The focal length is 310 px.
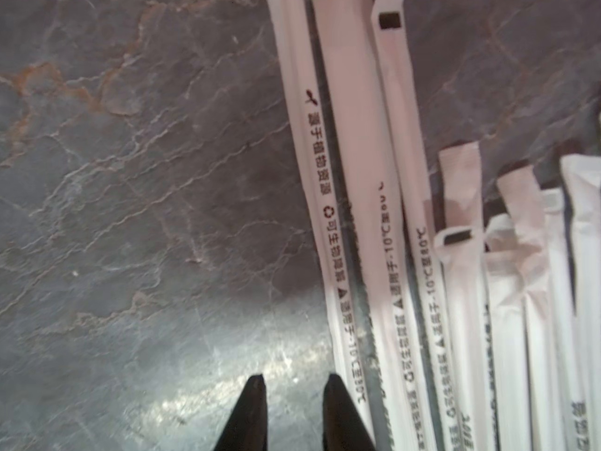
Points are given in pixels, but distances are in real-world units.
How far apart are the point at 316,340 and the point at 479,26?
12.3 cm

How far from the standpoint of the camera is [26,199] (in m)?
0.113

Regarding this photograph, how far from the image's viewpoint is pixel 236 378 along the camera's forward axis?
0.424 ft

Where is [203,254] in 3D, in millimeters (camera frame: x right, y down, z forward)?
(-37, 10, 120)

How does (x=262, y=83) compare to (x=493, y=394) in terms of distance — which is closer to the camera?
(x=262, y=83)

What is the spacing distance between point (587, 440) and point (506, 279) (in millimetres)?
78

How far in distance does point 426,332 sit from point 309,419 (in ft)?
0.195

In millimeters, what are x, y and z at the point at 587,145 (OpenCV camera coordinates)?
(107, -28, 119)

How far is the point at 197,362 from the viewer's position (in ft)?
0.417

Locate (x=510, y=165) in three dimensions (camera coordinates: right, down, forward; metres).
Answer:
(0.078, -0.021, 0.119)

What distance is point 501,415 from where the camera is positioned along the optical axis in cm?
13.2

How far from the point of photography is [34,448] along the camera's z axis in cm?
13.1

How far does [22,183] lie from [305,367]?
0.413 ft

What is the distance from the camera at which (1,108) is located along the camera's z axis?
4.22 inches

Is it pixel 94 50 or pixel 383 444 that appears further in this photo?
pixel 383 444

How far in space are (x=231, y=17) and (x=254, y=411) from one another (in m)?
0.114

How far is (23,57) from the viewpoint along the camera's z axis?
0.343 ft

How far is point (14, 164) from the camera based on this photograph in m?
0.111

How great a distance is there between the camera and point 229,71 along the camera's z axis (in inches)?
4.28

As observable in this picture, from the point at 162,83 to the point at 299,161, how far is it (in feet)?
0.179
